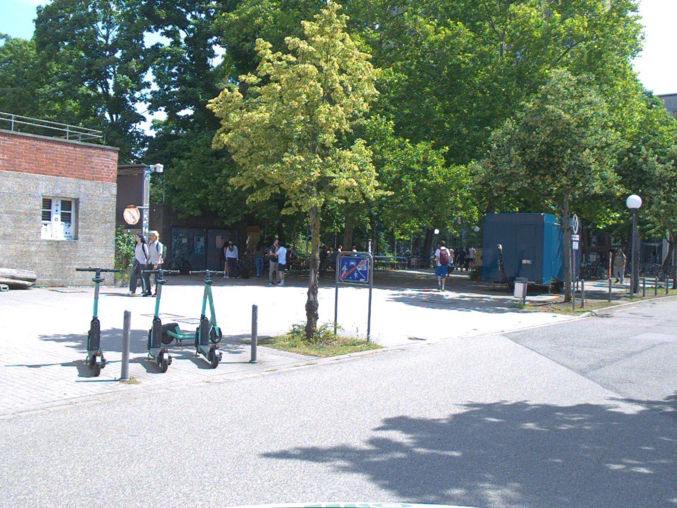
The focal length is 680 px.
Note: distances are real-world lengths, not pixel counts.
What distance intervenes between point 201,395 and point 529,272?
20.5 m

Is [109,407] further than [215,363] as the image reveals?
No

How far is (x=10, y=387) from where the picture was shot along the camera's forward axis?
7.54m

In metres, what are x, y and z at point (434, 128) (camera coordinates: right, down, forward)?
(4.84, -6.05, 34.58)

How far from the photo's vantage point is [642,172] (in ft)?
92.7

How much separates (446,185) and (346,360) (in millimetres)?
17575

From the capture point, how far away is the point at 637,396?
27.2ft

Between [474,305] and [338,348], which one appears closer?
[338,348]

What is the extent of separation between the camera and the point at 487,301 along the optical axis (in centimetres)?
2333

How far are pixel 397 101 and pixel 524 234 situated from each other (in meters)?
7.65

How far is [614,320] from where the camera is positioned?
760 inches

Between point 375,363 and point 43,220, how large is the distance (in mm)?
13163

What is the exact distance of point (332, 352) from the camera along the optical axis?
36.5 feet

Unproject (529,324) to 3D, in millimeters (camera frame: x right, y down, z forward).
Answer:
(4803, 1695, 17349)

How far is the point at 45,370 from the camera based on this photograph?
852 centimetres

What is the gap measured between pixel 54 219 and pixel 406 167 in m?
14.0

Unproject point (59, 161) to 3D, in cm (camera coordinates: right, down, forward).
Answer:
(-814, -257, 1973)

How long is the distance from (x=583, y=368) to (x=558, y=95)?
15.1 metres

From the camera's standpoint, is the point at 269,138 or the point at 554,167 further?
the point at 554,167

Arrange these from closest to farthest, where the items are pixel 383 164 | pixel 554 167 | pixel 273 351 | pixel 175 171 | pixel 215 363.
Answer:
pixel 215 363 → pixel 273 351 → pixel 554 167 → pixel 383 164 → pixel 175 171

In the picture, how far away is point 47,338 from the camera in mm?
10984

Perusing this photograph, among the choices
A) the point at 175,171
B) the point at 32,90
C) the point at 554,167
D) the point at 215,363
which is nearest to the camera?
the point at 215,363

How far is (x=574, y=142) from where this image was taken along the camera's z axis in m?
22.2
